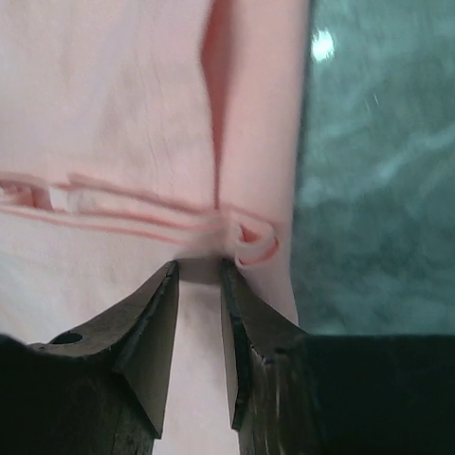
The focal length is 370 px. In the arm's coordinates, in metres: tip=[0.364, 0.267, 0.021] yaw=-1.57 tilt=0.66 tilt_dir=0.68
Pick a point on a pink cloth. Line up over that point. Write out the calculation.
Pink cloth: at (98, 141)
Going straight down, the gripper lands at: (201, 269)
Offset right in the image ≈ -0.047 m
Offset up in the image ≈ 0.048 m
Image right, in the arm's axes = (cos(yaw), sin(yaw)) = (cos(-1.57), sin(-1.57)) = (0.001, -1.000)
Image up, in the arm's axes = (-sin(yaw), cos(yaw)) = (1.000, 0.001)
Move = offset right · image right + offset up · image up = -0.047 · (0.001, -1.000) + 0.048 · (1.000, 0.001) = (0.048, 0.047) m
Goal = tip + move = (0.364, 0.267) + (0.048, 0.047) = (0.412, 0.314) m
Distance to move = √(0.048² + 0.047²) = 0.067 m
Lined up before moving (within 0.02 m)? 0.067 ≥ 0.02, so no
